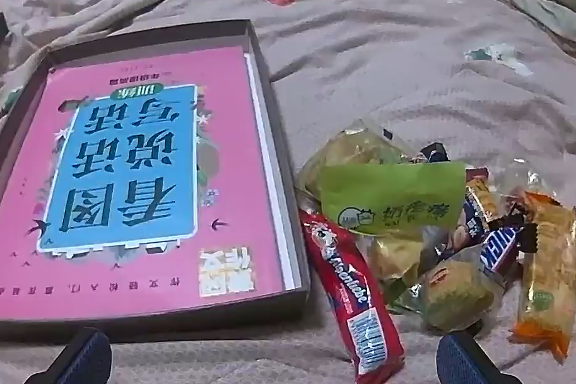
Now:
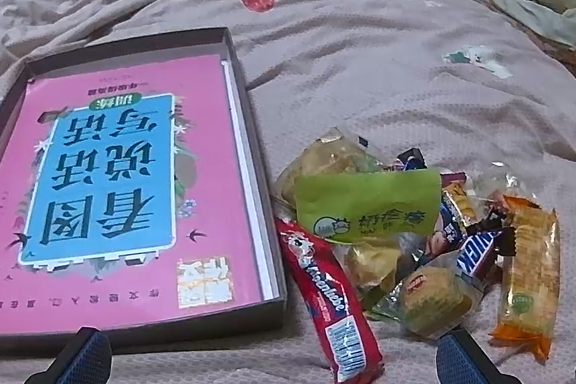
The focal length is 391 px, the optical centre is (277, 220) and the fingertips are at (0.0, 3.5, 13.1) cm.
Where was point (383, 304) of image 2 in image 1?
[406, 297]
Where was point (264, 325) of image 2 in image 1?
[286, 316]
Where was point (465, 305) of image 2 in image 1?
[487, 300]
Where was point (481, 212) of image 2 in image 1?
[502, 208]
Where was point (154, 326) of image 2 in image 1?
[173, 315]
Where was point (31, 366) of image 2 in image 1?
[48, 352]
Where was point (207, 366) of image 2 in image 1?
[227, 355]
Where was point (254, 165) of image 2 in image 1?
[277, 156]
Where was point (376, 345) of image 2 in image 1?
[397, 338]
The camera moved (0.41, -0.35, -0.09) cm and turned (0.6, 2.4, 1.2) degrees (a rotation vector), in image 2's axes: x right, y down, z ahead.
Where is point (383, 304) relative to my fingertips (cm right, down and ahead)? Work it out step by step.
In image 1: (406, 297)
Lens distortion: small
Corrected for the turn = (406, 297) rotated by (-0.6, -2.4, -1.2) degrees = (390, 298)
Disparity in x = 390 − 383 = 7 px, too small to triangulate
Depth ≈ 20.6 cm
Right of the camera ≈ 5.8 cm
Down from the camera ≈ 4.6 cm
From the fingertips = (right, down, depth) − fingertips = (5.8, 4.6, 20.6) − (0.0, 3.5, 13.1) = (5.8, 1.1, 7.5) cm
If I closed now, would that point be between the fingertips? no
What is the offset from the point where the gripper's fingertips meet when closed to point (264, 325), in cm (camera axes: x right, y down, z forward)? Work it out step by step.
In image 1: (286, 316)
Lens distortion: small
Corrected for the turn = (286, 316) rotated by (-0.6, -2.4, -1.2) degrees = (272, 320)
Disparity in x = 272 − 264 = 8 px, too small to triangulate
Depth ≈ 20.5 cm
Right of the camera = (x − centre x) × depth / focal length = (264 − 277) × 20.5 / 391 = -0.7 cm
Down from the camera = (y − centre y) × depth / focal length = (325 − 220) × 20.5 / 391 = 5.5 cm
From the fingertips = (right, down, depth) − fingertips = (-0.7, 5.5, 20.5) − (0.0, 3.5, 13.1) = (-0.7, 2.0, 7.4) cm
If I closed now, would that point be between the fingertips? no
